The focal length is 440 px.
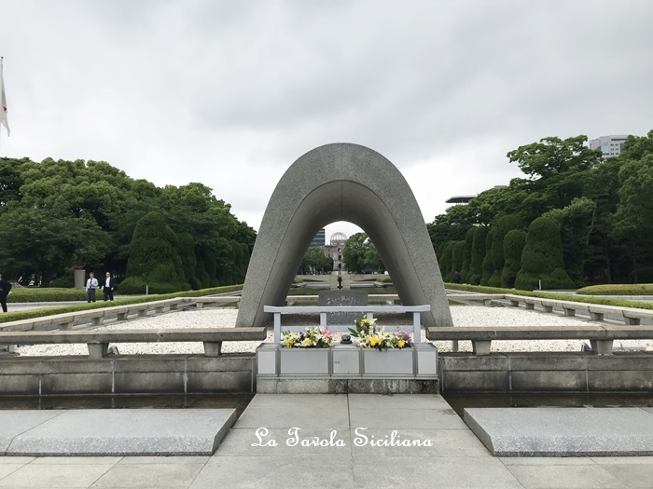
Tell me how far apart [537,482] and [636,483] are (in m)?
0.79

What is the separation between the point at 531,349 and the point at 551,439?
215 inches

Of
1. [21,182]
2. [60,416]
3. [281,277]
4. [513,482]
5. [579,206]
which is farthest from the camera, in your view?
[21,182]

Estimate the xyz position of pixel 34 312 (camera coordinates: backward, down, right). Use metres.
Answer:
(-13.12, 2.04, -8.75)

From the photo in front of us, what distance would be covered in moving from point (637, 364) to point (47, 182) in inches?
1720

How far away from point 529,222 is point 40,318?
127 ft

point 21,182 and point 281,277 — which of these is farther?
point 21,182

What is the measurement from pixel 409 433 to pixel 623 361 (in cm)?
391

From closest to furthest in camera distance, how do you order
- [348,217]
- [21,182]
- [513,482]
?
[513,482]
[348,217]
[21,182]

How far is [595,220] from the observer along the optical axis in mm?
37875

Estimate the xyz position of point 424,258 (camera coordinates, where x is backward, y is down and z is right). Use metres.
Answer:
(-9.51, 0.30, 2.14)

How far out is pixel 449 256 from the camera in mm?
46562

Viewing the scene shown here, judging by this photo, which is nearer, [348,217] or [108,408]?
[108,408]

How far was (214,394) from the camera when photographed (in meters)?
6.65

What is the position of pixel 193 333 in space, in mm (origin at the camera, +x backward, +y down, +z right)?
(-6863, 1402, -2082)

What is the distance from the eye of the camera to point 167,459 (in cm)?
418

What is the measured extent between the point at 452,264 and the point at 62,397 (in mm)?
41053

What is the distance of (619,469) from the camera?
3.87 meters

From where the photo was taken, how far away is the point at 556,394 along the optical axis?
6.43 meters

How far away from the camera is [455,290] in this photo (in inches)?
1296

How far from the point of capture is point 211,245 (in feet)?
124

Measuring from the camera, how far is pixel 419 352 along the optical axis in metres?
6.35

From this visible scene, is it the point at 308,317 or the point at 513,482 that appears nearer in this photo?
the point at 513,482
